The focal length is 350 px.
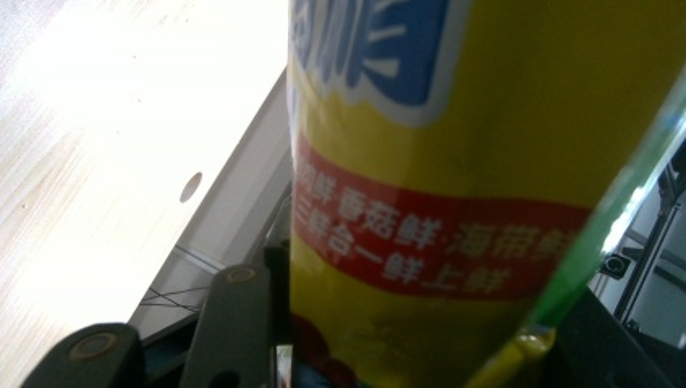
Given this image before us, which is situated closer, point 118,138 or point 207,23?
point 118,138

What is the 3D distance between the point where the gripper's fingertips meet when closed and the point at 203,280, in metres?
1.69

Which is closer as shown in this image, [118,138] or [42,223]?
[42,223]

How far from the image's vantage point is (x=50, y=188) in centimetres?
23.8

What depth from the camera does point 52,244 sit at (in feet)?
0.90

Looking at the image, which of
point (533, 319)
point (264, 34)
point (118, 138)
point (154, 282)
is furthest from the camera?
point (154, 282)

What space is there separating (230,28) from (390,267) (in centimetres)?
35.6

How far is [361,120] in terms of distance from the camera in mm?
50

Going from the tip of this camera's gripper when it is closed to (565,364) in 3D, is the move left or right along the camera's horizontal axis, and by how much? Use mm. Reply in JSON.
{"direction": "right", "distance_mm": 28}

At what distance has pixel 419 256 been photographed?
0.176 feet

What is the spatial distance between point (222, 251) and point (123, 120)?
1.41 metres

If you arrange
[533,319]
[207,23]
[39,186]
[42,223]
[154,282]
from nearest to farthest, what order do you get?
1. [533,319]
2. [39,186]
3. [42,223]
4. [207,23]
5. [154,282]

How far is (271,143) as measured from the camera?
154.9 cm

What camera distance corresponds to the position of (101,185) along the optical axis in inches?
11.40

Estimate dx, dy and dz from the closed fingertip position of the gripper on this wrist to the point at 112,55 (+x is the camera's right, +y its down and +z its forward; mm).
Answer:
(-155, -95, 110)

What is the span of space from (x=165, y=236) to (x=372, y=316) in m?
0.52

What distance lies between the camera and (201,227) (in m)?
1.55

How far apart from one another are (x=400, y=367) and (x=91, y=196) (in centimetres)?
31.1

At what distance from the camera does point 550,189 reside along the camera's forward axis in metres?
0.05

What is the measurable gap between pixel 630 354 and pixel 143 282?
0.59 metres

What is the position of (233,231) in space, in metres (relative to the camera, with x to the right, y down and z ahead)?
(-0.488, 0.172, 1.583)

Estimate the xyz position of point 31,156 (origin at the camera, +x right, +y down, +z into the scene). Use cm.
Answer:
(-18.5, -2.3, 20.8)

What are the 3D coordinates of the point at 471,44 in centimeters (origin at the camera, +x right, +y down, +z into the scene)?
(1.5, -1.8, 4.2)

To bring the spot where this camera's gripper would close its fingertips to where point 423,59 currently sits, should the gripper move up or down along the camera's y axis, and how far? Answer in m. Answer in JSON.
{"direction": "up", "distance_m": 0.023}

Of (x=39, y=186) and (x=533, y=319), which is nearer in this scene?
(x=533, y=319)

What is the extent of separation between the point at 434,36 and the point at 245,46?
403 mm

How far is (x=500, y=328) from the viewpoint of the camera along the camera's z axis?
6.0 centimetres
